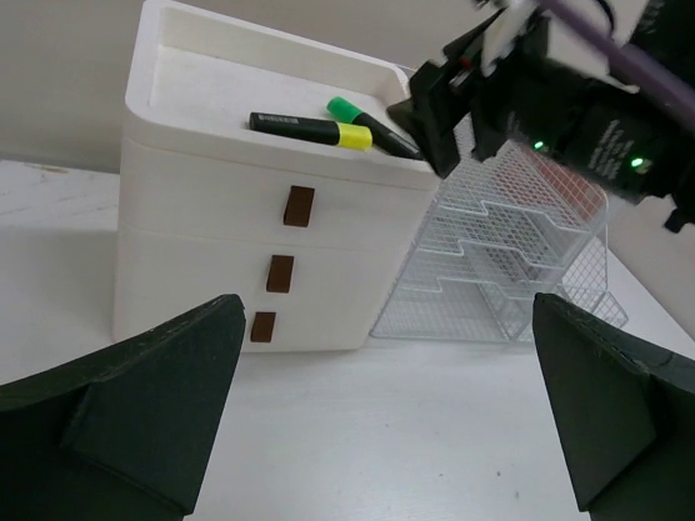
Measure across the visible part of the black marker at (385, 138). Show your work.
Actual size ≈ 10.3 cm
Edges: (330, 101), (416, 159)
Size in pixels = √((416 - 330)² + (159 - 101)²) = 104 px
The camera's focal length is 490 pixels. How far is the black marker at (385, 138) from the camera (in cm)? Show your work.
Depth = focal length × actual size / size in pixels = 490 × 10.3 / 104 = 48.5 cm
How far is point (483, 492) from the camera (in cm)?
50.3
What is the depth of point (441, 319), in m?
0.695
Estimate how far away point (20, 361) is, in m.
0.433
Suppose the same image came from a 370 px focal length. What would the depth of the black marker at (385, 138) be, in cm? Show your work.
Depth = focal length × actual size / size in pixels = 370 × 10.3 / 104 = 36.6 cm
